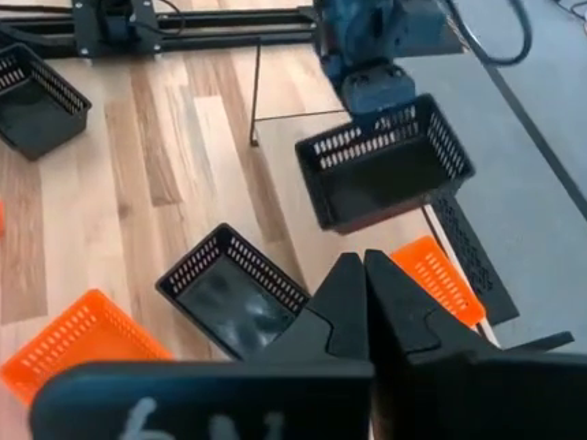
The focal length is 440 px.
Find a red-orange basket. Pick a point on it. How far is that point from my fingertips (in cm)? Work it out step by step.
Where the fingertips would meet: at (356, 271), depth ≈ 10.9 cm
Red-orange basket: at (422, 260), depth ≈ 53.7 cm
Forward = object depth − fingertip depth = 53.7 − 10.9 = 42.8 cm
Right of the fingertips ≈ 12.1 cm
Down from the fingertips ≈ 6.0 cm
Straight-line distance = √(forward² + right² + down²) = √(42.8² + 12.1² + 6.0²) = 44.9 cm
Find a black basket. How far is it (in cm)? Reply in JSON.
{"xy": [10, 86], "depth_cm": 64.3}
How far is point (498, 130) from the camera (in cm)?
208.6
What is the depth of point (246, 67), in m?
0.762
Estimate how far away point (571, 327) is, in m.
1.615
